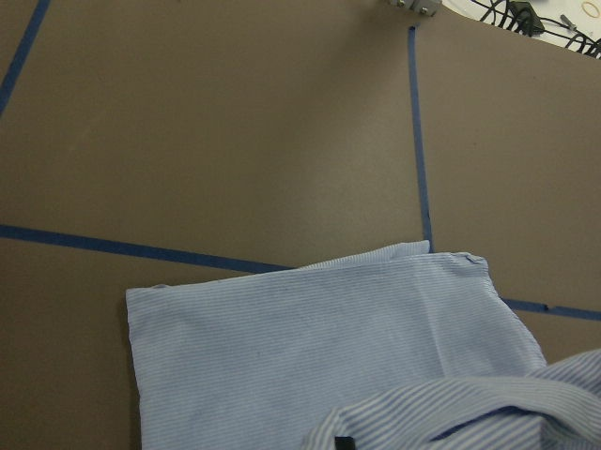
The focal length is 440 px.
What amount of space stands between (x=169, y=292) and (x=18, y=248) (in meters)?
0.118

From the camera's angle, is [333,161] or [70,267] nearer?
[70,267]

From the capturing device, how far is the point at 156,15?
45.5 centimetres

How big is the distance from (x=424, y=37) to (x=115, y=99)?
1.256 ft

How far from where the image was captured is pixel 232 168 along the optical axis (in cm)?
40.6

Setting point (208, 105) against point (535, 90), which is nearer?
point (208, 105)

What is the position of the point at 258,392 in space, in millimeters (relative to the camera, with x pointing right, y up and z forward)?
(-32, -124, 327)

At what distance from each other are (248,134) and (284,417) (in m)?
0.257

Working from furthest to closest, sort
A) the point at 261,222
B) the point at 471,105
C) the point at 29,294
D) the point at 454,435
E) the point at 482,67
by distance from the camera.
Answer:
the point at 482,67, the point at 471,105, the point at 261,222, the point at 29,294, the point at 454,435

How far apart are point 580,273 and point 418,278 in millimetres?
201

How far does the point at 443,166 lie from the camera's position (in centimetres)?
47.6

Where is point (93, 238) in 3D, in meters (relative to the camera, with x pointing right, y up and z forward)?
(-0.165, -0.009, 0.347)

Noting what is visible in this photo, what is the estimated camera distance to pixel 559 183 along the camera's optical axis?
1.693 ft

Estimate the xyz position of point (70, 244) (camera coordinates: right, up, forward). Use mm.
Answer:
(-180, -13, 341)

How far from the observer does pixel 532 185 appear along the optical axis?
50.2 cm

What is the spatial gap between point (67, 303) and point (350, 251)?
9.26 inches

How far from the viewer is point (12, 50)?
15.57 inches

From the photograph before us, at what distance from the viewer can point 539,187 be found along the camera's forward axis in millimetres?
504

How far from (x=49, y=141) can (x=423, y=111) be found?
0.385m

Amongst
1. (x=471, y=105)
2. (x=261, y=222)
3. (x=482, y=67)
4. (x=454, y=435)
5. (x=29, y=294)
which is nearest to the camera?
(x=454, y=435)

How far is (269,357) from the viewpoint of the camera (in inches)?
13.40

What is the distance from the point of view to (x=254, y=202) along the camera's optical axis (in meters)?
0.397

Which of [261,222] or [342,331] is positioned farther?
[261,222]
